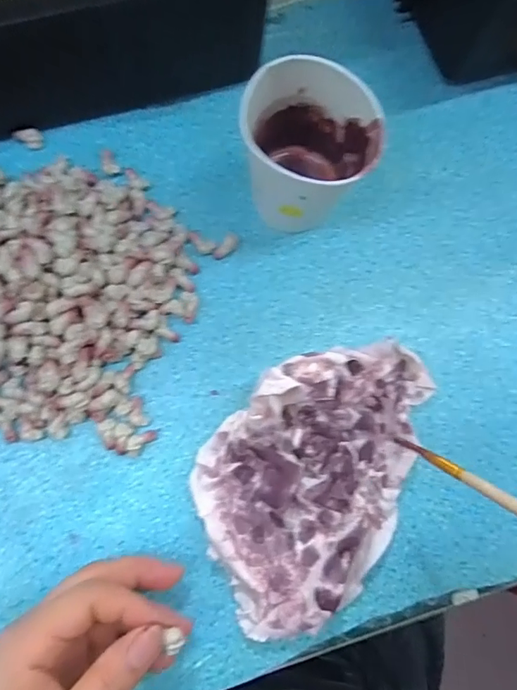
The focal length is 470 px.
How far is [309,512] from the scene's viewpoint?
0.279 metres

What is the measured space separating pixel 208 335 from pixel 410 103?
22.1 cm

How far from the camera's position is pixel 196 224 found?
30.9 centimetres

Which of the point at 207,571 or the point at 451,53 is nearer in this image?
the point at 207,571

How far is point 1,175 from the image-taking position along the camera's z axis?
0.987 ft

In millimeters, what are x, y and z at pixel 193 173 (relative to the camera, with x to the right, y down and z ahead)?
(-44, -116, 318)

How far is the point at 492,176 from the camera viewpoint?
12.96 inches

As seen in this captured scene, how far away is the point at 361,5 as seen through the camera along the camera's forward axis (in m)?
0.344

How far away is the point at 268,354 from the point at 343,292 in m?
0.064

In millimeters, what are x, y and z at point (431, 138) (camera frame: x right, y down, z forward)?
(122, -146, 335)

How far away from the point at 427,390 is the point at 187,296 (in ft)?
0.541

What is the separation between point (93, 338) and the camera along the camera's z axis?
0.912ft

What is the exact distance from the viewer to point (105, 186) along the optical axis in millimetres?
307

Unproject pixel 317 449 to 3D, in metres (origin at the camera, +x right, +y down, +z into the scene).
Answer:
(0.035, 0.061, 0.276)

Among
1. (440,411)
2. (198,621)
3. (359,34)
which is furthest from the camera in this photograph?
(359,34)

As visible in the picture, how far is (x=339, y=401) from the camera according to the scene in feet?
0.897

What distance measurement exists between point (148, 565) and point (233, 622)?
0.221 ft

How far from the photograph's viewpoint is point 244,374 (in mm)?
303

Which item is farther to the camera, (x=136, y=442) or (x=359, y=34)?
(x=359, y=34)

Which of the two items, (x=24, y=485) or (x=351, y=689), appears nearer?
(x=24, y=485)

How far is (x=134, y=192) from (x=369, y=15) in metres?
0.215

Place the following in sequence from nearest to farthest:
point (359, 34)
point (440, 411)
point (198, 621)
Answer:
point (198, 621), point (440, 411), point (359, 34)

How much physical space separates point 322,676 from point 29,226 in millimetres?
370
